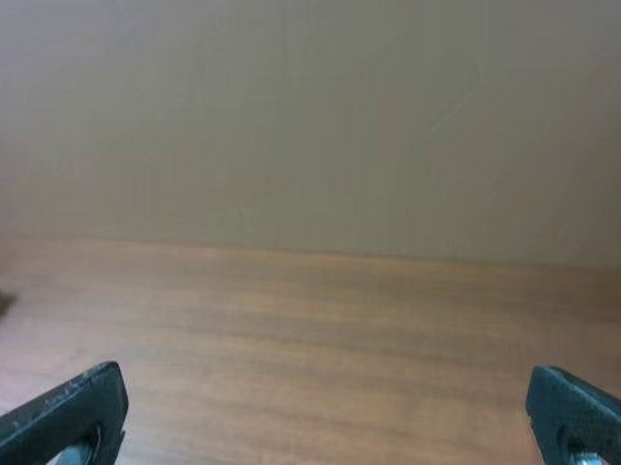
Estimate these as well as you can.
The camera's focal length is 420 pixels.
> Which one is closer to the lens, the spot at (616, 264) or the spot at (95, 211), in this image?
spot at (616, 264)
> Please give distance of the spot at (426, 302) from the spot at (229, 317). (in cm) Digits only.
24.9
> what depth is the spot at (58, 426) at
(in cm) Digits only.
7.4
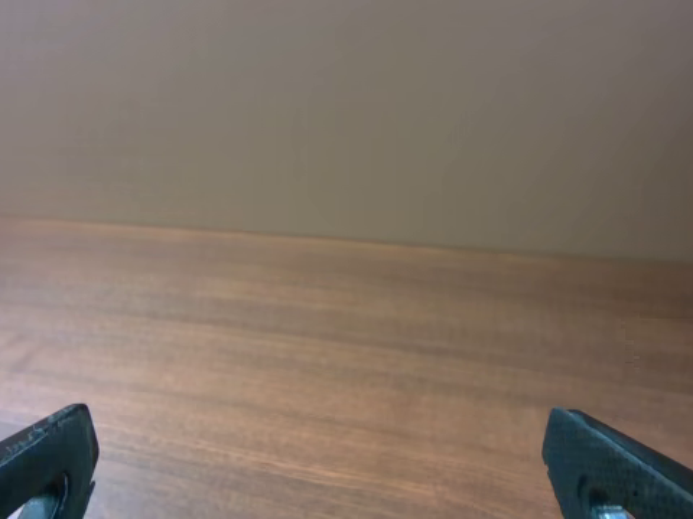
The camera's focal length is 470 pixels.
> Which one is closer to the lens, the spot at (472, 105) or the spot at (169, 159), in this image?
spot at (472, 105)
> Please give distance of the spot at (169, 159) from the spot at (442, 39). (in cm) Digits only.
38.3
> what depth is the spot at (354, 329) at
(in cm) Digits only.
45.3
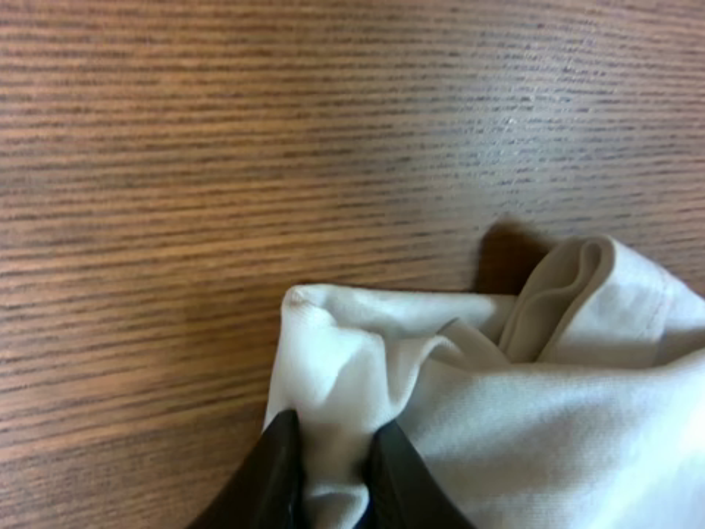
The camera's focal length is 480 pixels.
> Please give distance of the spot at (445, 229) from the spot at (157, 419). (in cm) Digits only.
7.8
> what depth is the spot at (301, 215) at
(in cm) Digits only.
10.1
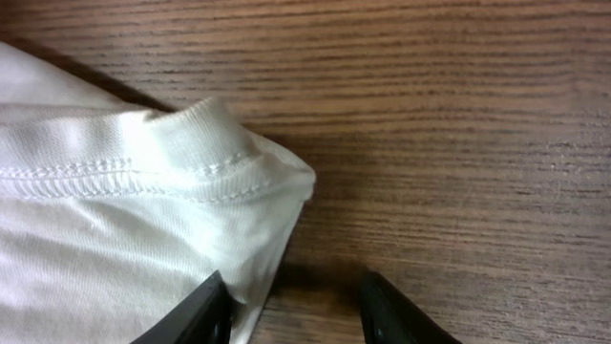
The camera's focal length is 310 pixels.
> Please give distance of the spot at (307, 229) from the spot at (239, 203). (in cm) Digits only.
2.5
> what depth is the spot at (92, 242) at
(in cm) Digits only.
10.3
